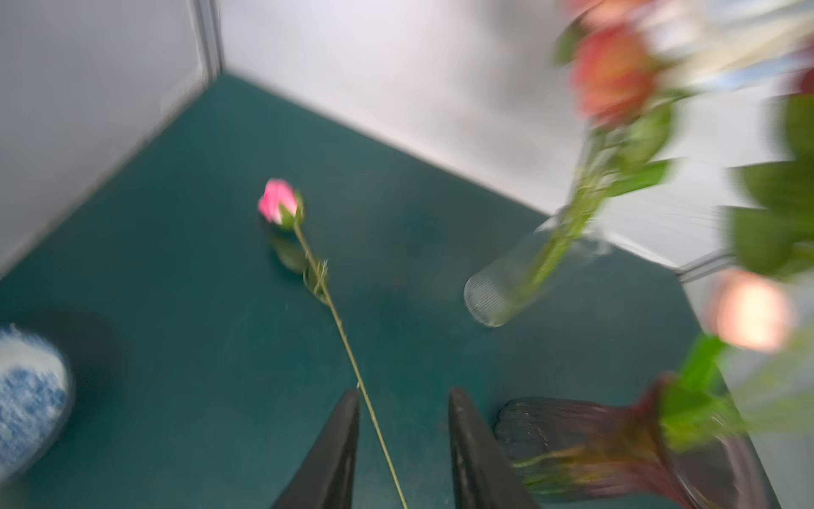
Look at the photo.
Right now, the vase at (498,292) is 339 millimeters from the gripper tips.
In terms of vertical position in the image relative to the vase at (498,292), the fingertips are further down.
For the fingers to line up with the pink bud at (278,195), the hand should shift 168 millimeters left.
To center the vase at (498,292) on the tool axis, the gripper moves 137 millimeters right and 149 millimeters down.
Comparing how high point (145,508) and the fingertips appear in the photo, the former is lower.
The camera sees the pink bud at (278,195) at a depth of 385 millimeters.
